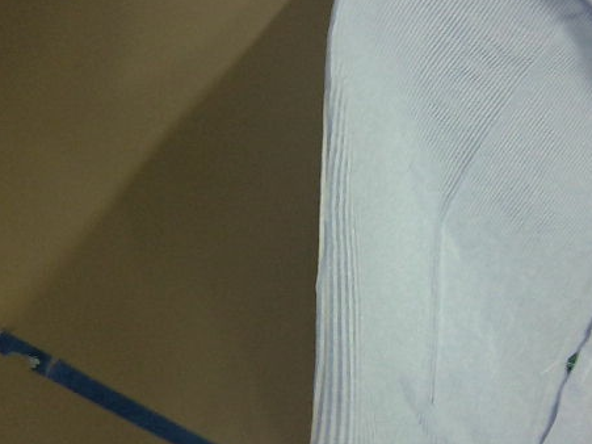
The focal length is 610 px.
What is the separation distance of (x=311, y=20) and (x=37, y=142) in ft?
0.498

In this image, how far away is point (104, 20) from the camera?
0.959 feet

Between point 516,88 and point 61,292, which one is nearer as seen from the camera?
point 61,292

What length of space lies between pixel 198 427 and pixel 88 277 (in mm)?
99

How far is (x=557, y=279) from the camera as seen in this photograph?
0.355m

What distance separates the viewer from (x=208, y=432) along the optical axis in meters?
0.326

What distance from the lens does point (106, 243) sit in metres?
0.302

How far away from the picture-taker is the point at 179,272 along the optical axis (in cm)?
31.4

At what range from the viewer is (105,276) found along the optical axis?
0.304 meters

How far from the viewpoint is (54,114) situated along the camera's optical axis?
29.0 cm

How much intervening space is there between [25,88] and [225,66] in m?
0.096

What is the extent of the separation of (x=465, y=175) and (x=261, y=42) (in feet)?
0.421

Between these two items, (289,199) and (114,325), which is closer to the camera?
(114,325)

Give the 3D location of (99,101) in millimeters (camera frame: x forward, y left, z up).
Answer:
(295, 96, 58)

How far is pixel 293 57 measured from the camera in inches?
12.64

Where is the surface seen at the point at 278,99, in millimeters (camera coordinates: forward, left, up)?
(321, 9, 65)

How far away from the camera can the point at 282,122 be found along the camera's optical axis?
0.323 meters

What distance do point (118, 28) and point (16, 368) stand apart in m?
0.172

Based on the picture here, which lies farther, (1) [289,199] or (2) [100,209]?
(1) [289,199]

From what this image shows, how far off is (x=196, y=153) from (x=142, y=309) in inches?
3.30

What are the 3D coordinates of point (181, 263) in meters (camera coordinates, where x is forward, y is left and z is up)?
(0.314, 0.059, -0.021)
